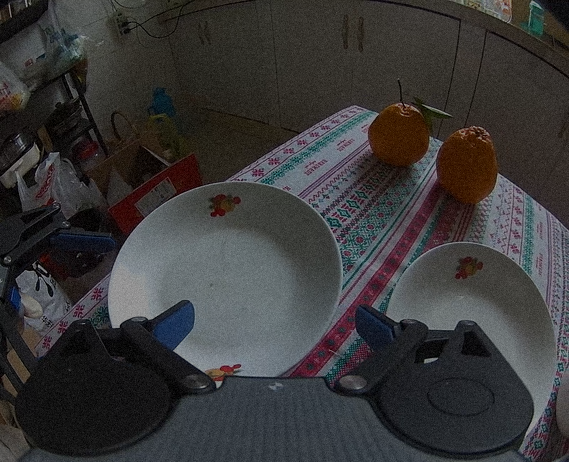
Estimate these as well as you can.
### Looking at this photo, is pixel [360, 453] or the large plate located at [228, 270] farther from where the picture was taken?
the large plate located at [228, 270]

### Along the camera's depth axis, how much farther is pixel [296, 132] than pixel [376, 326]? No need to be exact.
113cm

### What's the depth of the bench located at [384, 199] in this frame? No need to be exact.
27cm

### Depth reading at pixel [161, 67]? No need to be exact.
130cm

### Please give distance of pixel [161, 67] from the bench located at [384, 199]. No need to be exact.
171cm

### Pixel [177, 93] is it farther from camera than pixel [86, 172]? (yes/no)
yes

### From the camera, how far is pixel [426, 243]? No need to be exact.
23cm

